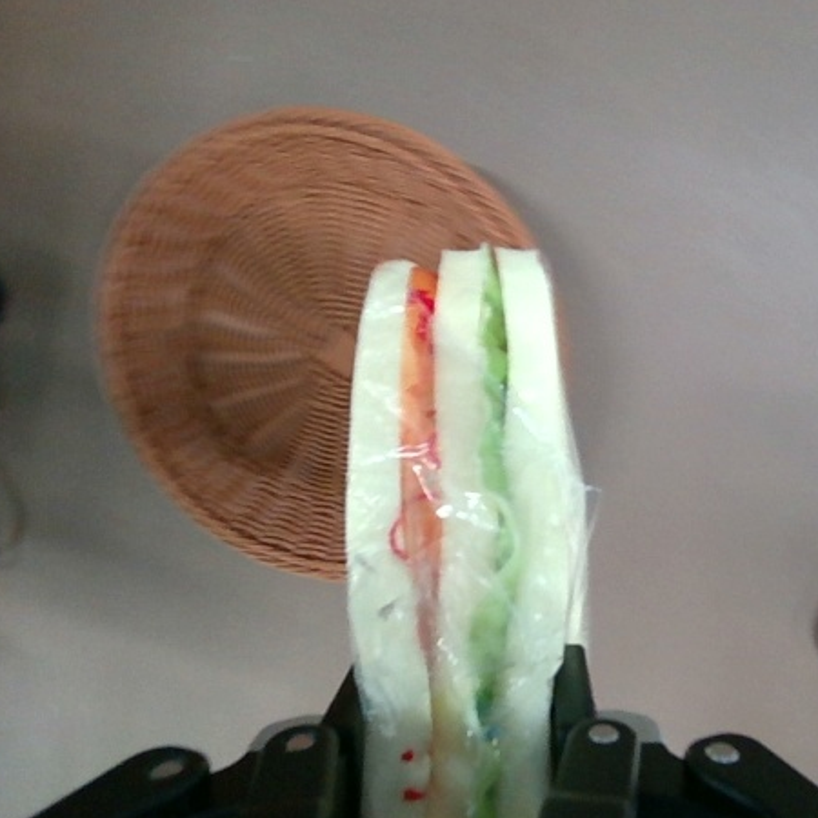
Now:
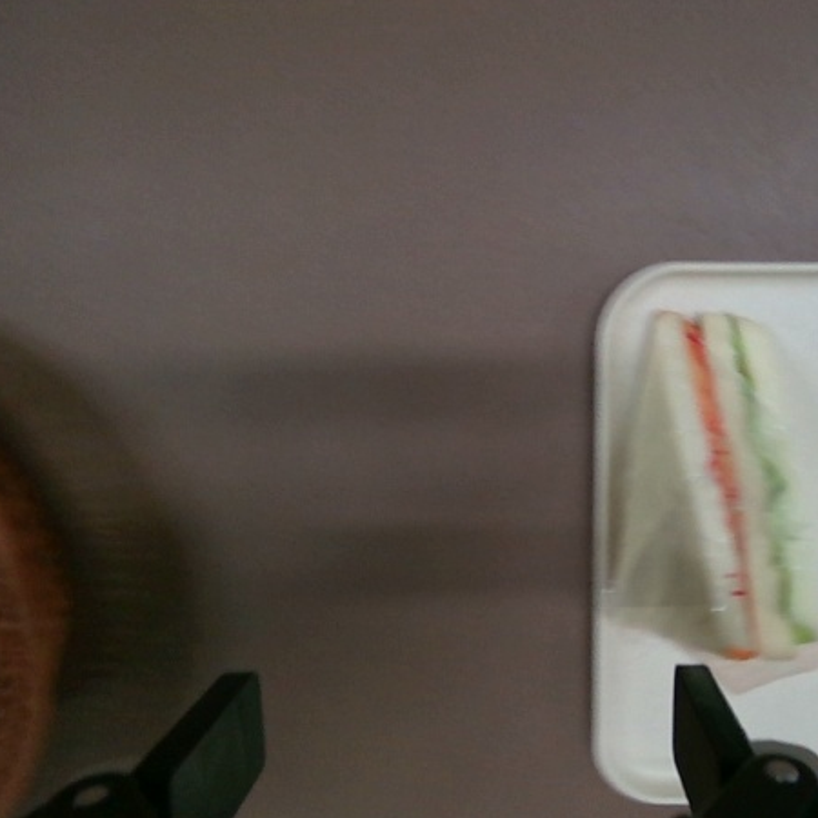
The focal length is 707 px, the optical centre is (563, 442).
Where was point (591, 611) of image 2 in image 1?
out of view
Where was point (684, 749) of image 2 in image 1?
on the gripper
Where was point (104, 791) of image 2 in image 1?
on the gripper
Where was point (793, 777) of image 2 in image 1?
on the gripper
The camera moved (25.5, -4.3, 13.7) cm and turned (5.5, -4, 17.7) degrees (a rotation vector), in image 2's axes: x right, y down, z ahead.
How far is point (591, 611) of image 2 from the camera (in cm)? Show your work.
In image 1: out of view, so can't triangulate
Depth ≈ 34.9 cm
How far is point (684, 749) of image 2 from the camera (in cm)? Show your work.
In image 1: it moves with the camera, so can't triangulate
Depth ≈ 13.9 cm
